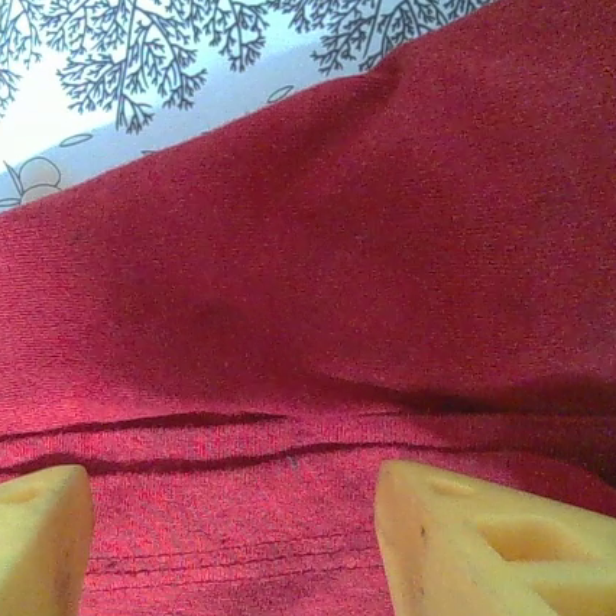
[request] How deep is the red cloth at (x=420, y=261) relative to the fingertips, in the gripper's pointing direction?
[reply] 0.027 meters
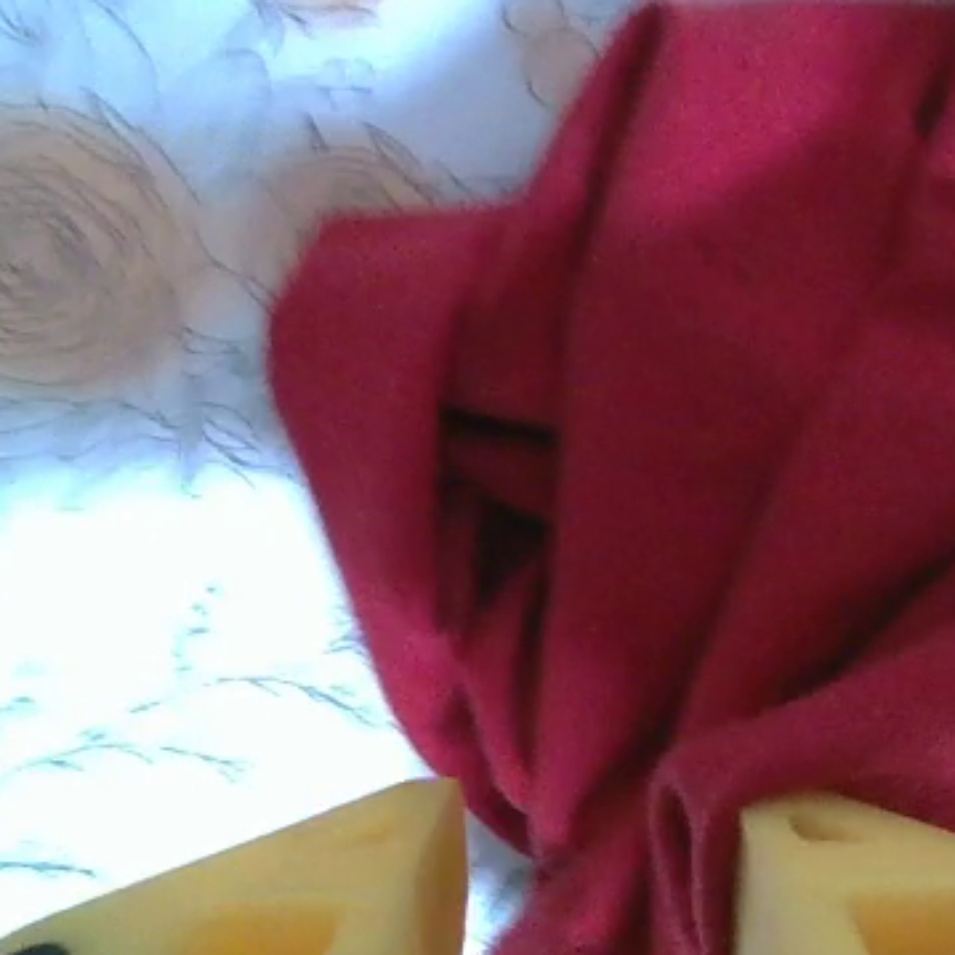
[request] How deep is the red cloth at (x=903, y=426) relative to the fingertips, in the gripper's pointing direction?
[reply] 0.040 meters
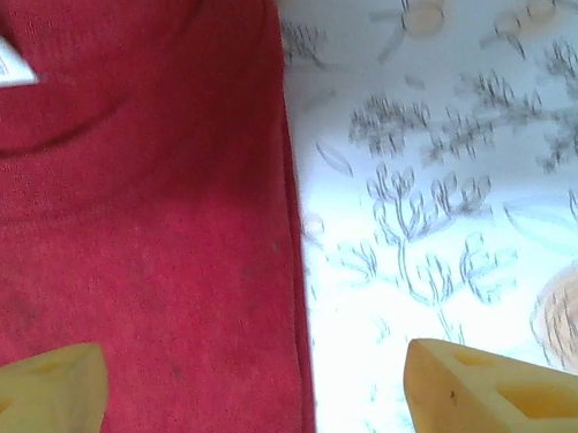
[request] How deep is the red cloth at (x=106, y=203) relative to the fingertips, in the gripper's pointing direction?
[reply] 0.057 meters
